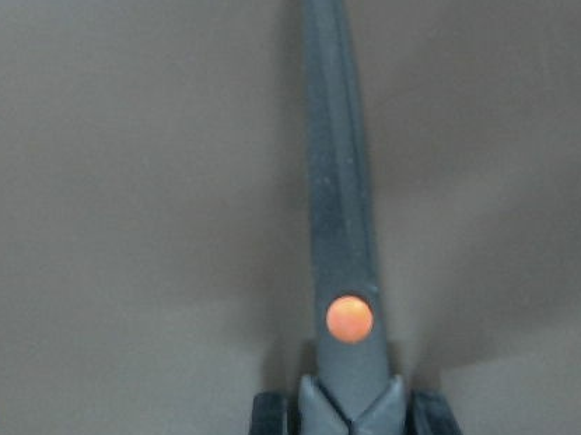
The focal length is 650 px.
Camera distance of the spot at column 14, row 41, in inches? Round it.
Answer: I'd estimate 6 inches.
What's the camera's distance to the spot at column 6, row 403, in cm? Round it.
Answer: 17 centimetres from the camera.
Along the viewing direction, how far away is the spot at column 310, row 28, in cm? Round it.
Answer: 14 centimetres, roughly.
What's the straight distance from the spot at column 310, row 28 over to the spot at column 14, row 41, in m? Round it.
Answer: About 0.07 metres.
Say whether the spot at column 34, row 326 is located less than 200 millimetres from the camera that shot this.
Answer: Yes.
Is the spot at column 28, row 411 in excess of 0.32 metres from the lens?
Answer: No.
